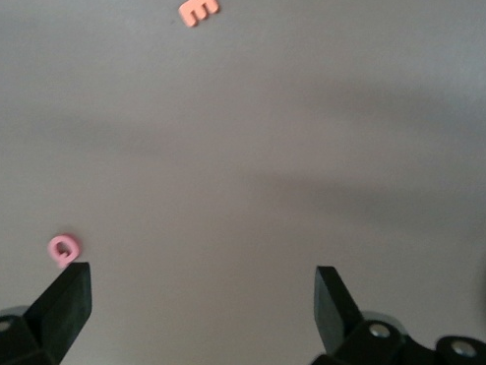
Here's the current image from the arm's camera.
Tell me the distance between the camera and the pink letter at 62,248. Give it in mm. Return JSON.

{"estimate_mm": 419}

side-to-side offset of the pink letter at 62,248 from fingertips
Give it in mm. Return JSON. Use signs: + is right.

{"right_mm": -172}

